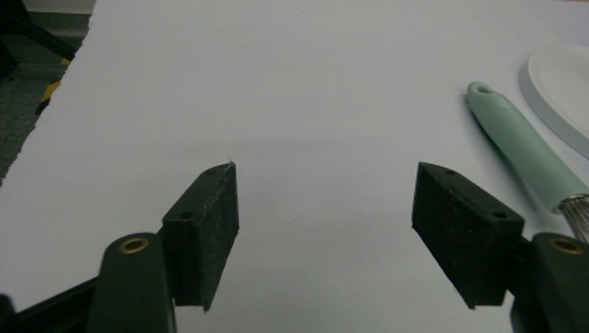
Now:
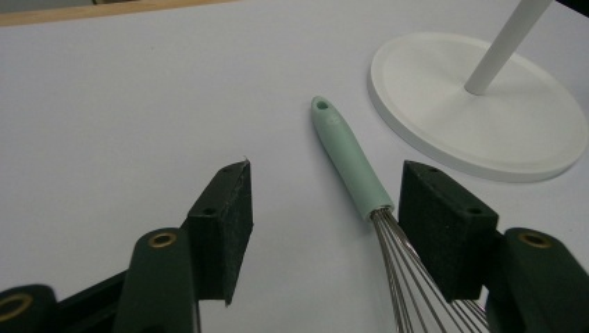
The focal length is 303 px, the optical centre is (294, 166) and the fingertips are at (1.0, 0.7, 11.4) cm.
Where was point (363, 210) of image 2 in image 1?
[547, 196]
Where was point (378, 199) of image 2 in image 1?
[571, 187]
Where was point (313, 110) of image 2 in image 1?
[470, 93]
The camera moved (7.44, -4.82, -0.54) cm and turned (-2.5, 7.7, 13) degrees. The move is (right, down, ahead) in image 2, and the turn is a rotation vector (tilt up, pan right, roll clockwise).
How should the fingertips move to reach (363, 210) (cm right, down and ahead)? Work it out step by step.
Same point in image 1: (547, 196)
Lens distortion: small
Corrected for the turn = (547, 196) rotated by (2.5, -7.7, -13) degrees = (484, 133)
Disparity in x = 484 - 363 = 121 px
Pixels from centre = 484 - 294 = 190 px
Depth = (focal length * move right - pixels from centre * move ahead) / disparity = (303 * 7.44 - 190 * (-0.54)) / 121 = (2254.32 - (-102.6)) / 121 = 2356.92 / 121 = 19.5 cm
Right of the camera = (x - centre x) * depth / focal length = (363 - 294) * 19.5 / 303 = 4.4 cm
Down from the camera = (y - centre y) * depth / focal length = (210 - 166) * 19.5 / 303 = 2.8 cm
Offset = (right, down, depth) - fingertips = (4.4, 2.8, 19.5) - (1.0, 0.7, 11.4) = (3.4, 2.1, 8.1) cm
If I closed now, would that point be between the fingertips? no
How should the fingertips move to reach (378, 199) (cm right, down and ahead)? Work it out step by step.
Same point in image 1: (571, 187)
Lens distortion: small
Corrected for the turn = (571, 187) rotated by (2.5, -7.7, -13) degrees = (501, 120)
Disparity in x = 501 - 378 = 123 px
Pixels from centre = 501 - 294 = 207 px
Depth = (focal length * move right - pixels from centre * move ahead) / disparity = (303 * 7.44 - 207 * (-0.54)) / 123 = (2254.32 - (-111.78)) / 123 = 2366.1 / 123 = 19.2 cm
Right of the camera = (x - centre x) * depth / focal length = (378 - 294) * 19.2 / 303 = 5.3 cm
Down from the camera = (y - centre y) * depth / focal length = (199 - 166) * 19.2 / 303 = 2.1 cm
Offset = (right, down, depth) - fingertips = (5.3, 2.1, 19.2) - (1.0, 0.7, 11.4) = (4.3, 1.4, 7.8) cm
If I closed now, would that point be between the fingertips? no
